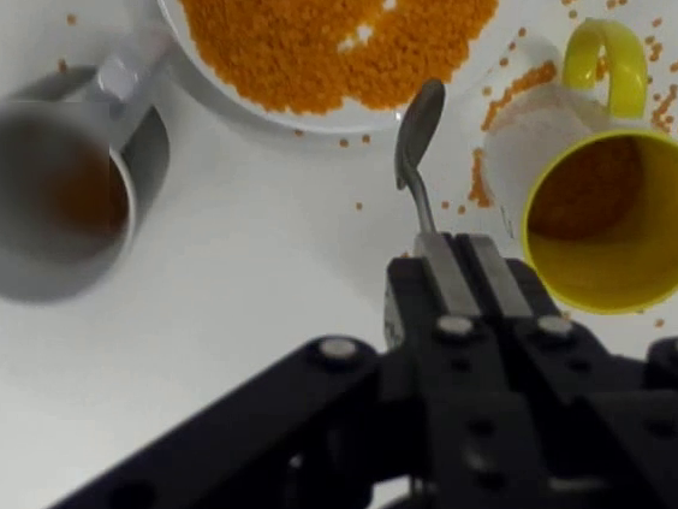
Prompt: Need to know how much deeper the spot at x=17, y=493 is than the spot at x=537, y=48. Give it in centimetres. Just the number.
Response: 8.3

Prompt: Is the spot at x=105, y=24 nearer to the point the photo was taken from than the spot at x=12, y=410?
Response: Yes

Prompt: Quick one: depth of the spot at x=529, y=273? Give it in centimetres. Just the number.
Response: 15.6

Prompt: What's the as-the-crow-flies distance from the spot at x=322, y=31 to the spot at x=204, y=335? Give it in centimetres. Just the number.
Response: 18.1

